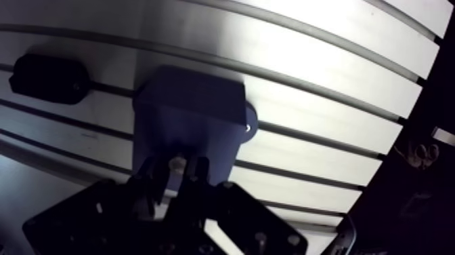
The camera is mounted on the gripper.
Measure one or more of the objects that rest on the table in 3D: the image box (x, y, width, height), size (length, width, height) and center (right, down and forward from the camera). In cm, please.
1. black plastic part: [9, 54, 82, 50]; [9.9, 4.3, 2.6]; [-18.2, -5.1, 21.5] cm

